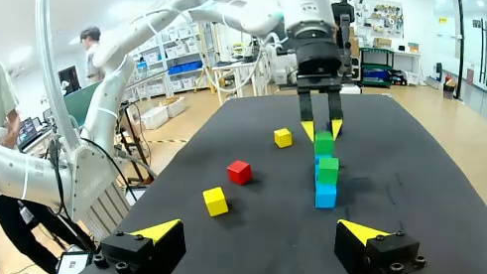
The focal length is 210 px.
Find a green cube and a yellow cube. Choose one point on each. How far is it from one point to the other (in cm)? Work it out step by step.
Green cube: at (327, 166), depth ~ 30.0 cm
Yellow cube: at (213, 197), depth ~ 31.0 cm
Gap across the image ~ 17.8 cm
Depth gap = 31.0 - 30.0 = 1.0 cm
Straight-line distance = sqrt(gap across the image**2 + depth gap**2) = sqrt(17.8**2 + 1.0**2) = 17.8 cm
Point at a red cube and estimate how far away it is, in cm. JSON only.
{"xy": [239, 172], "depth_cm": 36.5}
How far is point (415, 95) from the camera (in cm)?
298.2
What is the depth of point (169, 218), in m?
0.311
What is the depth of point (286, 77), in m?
4.060
